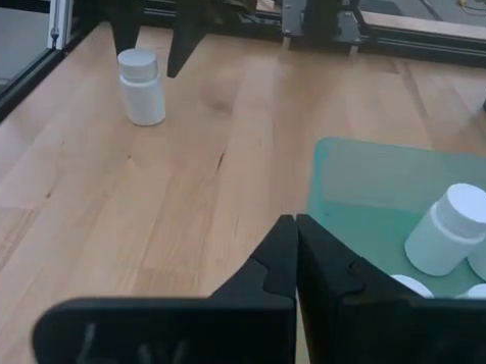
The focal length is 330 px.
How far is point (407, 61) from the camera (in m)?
0.533
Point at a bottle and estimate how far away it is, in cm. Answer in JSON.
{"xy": [448, 232], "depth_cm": 23.3}
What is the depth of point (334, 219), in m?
0.294
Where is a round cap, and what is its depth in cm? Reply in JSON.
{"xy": [137, 59], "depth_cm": 31.2}
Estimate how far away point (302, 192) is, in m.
0.314
